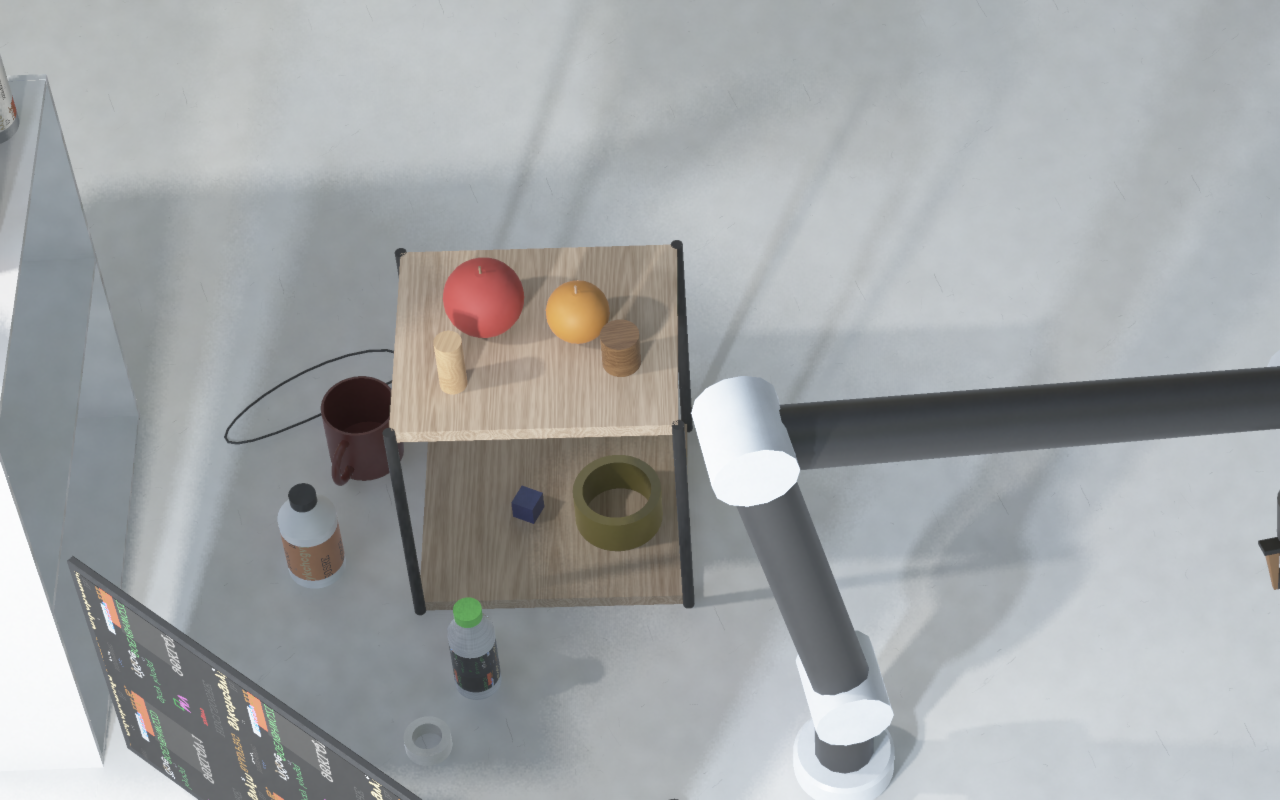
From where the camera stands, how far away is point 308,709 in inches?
133.42

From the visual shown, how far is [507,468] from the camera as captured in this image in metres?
3.56

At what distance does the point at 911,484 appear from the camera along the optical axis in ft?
11.61

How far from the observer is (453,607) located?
3.30 metres

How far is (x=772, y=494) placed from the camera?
2.84 m

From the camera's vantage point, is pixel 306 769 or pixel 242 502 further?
pixel 242 502

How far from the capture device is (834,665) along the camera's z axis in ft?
10.19

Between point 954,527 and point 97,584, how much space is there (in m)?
1.00

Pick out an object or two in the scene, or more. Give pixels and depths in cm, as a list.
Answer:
- mug (357, 428): 362.0 cm
- bottle (473, 651): 331.4 cm

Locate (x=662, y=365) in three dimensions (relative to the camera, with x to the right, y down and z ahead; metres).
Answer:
(0.023, -0.035, 3.252)

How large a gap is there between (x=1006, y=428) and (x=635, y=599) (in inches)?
25.88

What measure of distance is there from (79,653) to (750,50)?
1165 mm

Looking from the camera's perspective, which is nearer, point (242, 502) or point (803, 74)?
point (242, 502)

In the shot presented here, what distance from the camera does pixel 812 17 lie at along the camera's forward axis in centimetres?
400.4

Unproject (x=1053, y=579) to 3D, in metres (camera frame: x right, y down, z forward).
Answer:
(0.451, 0.196, 3.449)

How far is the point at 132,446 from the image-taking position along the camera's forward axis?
3.61m

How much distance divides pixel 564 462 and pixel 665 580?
201 millimetres

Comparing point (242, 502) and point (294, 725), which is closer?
point (294, 725)
